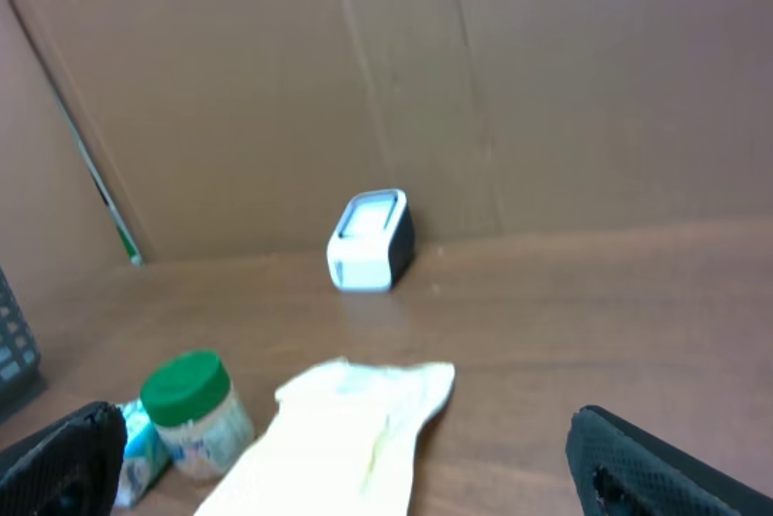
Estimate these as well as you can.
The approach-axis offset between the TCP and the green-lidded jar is 19.2 centimeters.
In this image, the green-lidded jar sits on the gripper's left.
